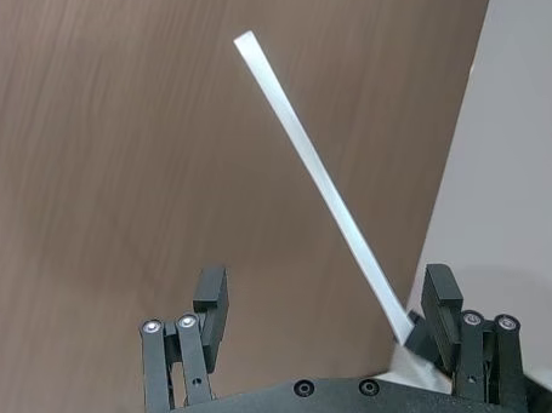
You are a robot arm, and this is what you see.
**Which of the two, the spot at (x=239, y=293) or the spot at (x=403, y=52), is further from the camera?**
The spot at (x=403, y=52).

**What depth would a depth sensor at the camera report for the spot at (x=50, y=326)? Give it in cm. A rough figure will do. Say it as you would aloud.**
Forty-two centimetres.

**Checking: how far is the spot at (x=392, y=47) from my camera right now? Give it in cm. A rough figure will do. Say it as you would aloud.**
Sixty-six centimetres.

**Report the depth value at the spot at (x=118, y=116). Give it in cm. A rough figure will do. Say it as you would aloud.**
Forty-one centimetres.

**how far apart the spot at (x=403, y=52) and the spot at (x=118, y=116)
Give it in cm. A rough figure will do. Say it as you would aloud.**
Forty-four centimetres.

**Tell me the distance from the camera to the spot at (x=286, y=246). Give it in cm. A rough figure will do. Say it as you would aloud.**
Sixty centimetres.

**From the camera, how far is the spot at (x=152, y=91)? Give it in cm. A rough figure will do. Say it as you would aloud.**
Forty-three centimetres.

